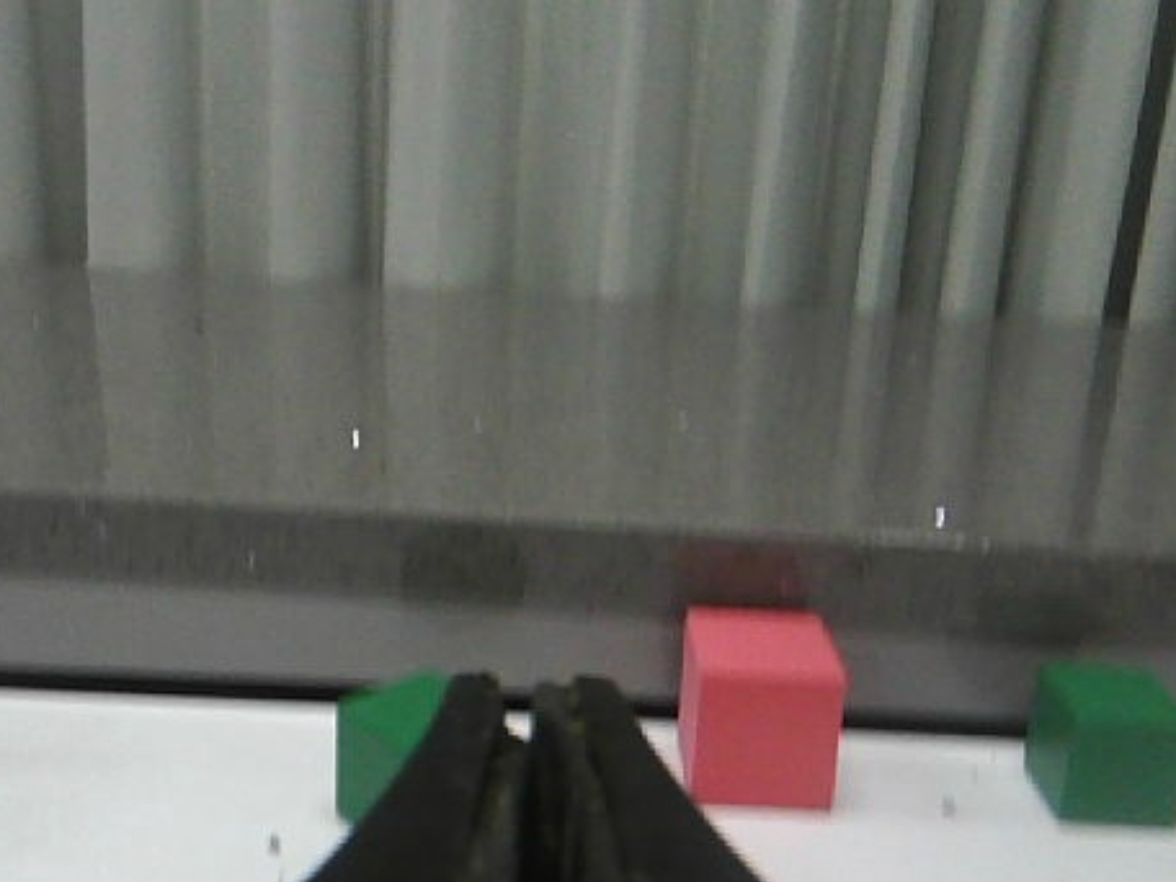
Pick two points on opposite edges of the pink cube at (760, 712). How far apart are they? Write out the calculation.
Actual size: about 8.3 cm
Edges: (756, 803), (766, 612)
Size in pixels = sqrt((766 - 756)^2 + (803 - 612)^2) = 191 px
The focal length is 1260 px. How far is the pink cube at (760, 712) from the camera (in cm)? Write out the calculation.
Depth = focal length * actual size / size in pixels = 1260 * 8.3 / 191 = 54.8 cm
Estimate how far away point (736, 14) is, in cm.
110.1
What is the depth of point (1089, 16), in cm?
108.9
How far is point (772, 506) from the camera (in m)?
0.603
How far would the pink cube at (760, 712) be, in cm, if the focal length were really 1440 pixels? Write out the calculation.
Depth = focal length * actual size / size in pixels = 1440 * 8.3 / 191 = 62.6 cm
